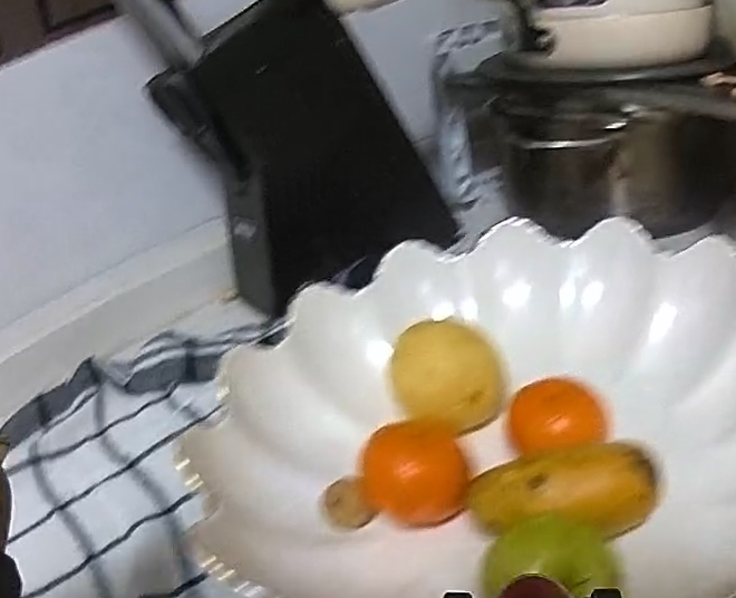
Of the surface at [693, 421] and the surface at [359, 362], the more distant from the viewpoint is the surface at [359, 362].
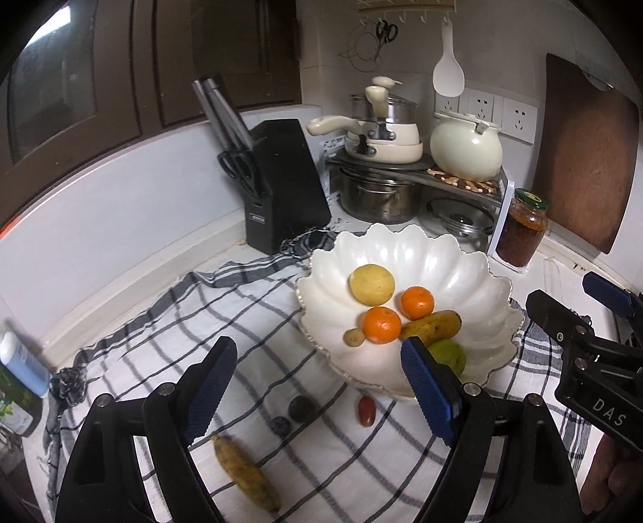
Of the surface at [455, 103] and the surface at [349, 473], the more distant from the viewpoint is the surface at [455, 103].
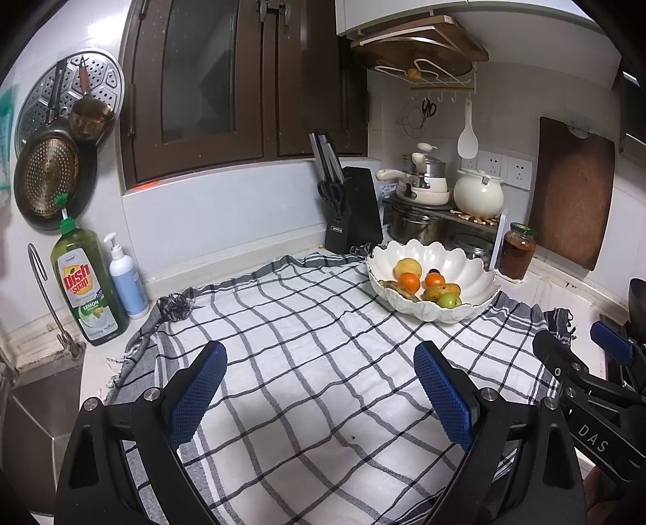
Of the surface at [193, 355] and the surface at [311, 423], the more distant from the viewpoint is the surface at [193, 355].
